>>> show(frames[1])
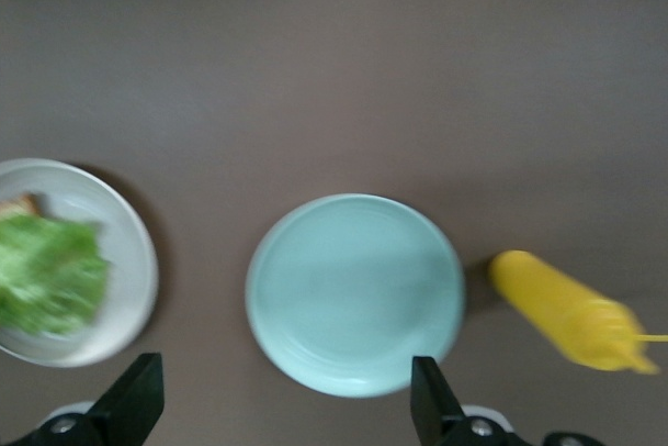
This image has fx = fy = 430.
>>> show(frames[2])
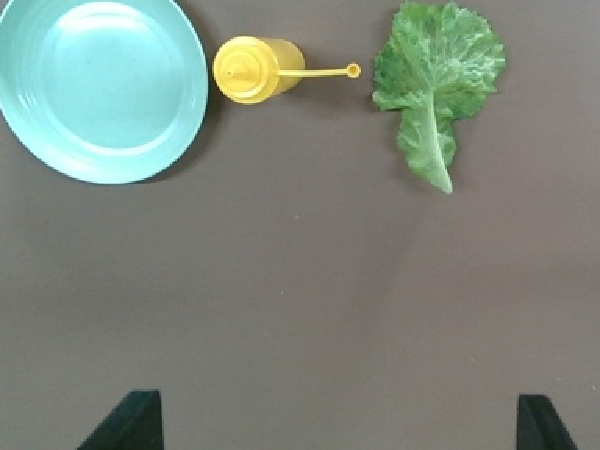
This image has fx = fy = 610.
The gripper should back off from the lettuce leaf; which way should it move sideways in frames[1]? right
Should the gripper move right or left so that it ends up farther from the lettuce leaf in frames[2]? left
